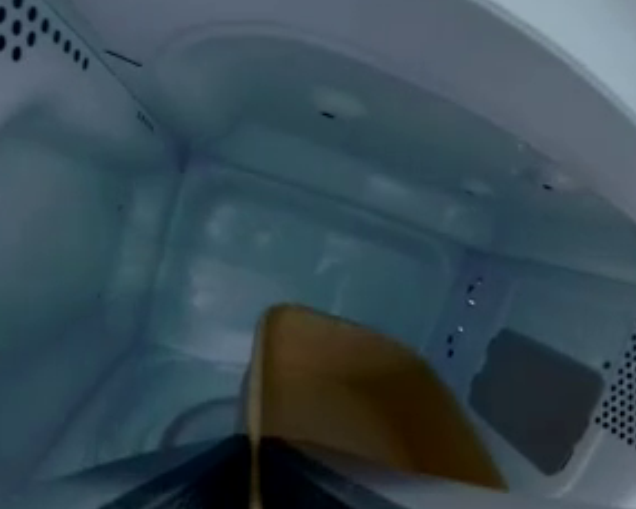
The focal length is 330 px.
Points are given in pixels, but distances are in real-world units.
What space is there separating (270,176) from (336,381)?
0.17 m

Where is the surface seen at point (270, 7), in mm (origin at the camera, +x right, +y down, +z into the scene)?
(-8, -55, 65)

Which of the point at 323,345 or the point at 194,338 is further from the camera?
the point at 194,338

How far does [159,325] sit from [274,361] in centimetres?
13.9

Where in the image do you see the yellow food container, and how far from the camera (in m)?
(374, 407), 0.200 m

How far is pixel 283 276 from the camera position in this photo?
309mm

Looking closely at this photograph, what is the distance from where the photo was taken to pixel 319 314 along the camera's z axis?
199mm

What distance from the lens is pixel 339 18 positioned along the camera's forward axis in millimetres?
67

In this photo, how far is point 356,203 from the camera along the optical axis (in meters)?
0.29

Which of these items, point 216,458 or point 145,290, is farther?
point 145,290

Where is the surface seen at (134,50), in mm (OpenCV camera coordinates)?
(-53, -64, 84)

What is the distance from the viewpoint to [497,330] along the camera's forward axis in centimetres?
27.3

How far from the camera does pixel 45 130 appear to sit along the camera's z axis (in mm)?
71

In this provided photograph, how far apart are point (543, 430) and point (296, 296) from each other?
224 millimetres

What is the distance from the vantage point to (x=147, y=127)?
156mm

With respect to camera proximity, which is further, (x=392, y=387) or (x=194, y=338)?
(x=194, y=338)

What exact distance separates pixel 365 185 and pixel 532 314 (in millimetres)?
163

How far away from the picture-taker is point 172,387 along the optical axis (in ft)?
0.73
